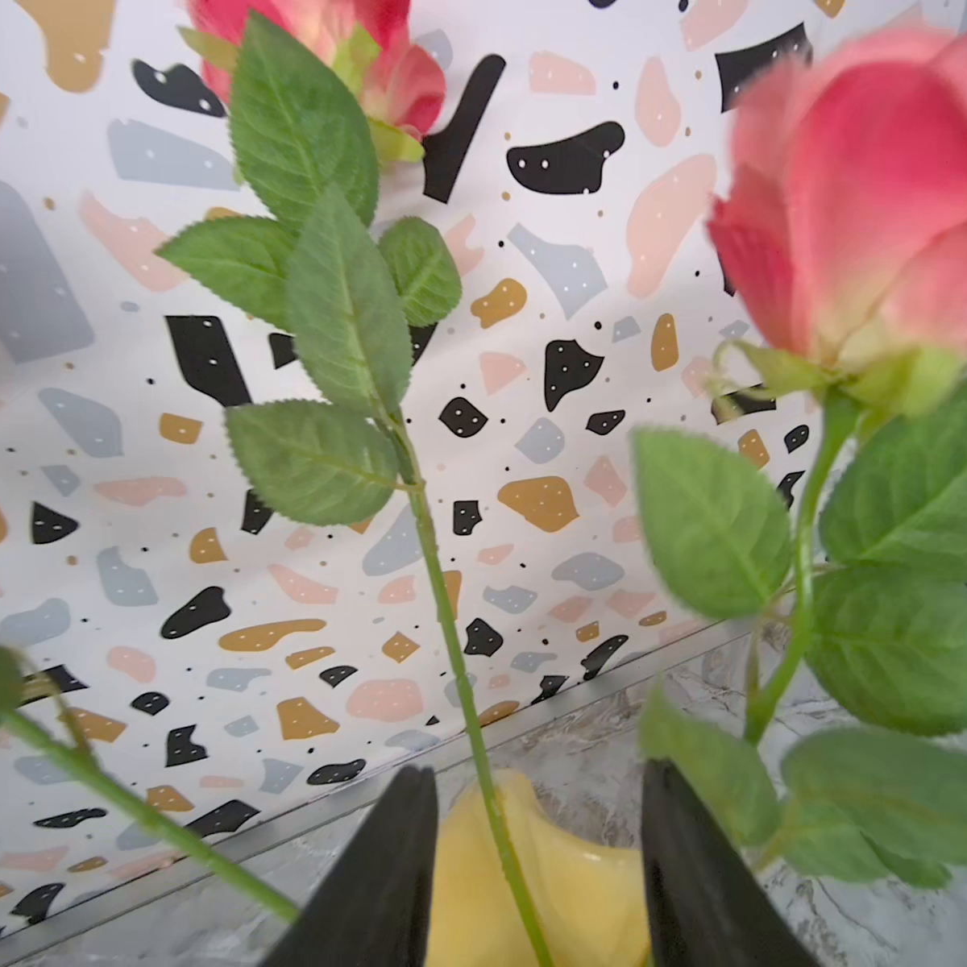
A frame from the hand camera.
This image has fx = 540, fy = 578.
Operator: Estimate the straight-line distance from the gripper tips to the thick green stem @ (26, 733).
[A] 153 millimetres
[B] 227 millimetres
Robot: [A] 153 millimetres
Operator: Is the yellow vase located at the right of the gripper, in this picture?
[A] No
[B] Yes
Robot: [B] Yes
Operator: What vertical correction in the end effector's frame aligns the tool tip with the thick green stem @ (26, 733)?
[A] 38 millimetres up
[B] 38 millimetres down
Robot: [B] 38 millimetres down
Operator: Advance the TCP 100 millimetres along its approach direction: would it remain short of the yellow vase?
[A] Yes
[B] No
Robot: [B] No
